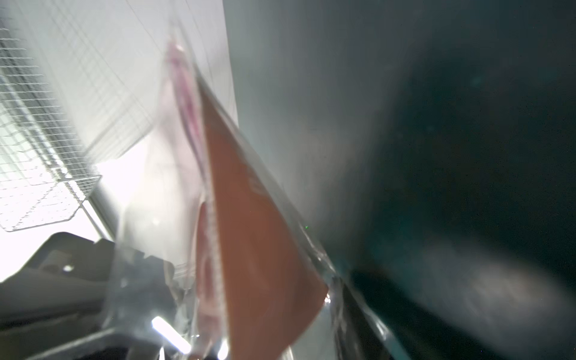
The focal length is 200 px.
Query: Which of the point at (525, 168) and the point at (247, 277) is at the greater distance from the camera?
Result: The point at (247, 277).
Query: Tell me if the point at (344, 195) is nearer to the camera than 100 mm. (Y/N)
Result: Y.
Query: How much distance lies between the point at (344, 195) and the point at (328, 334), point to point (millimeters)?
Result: approx 95 mm
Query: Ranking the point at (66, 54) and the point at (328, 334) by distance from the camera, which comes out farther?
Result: The point at (66, 54) is the more distant one.
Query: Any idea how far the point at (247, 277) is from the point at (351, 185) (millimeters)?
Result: 49 mm or so.
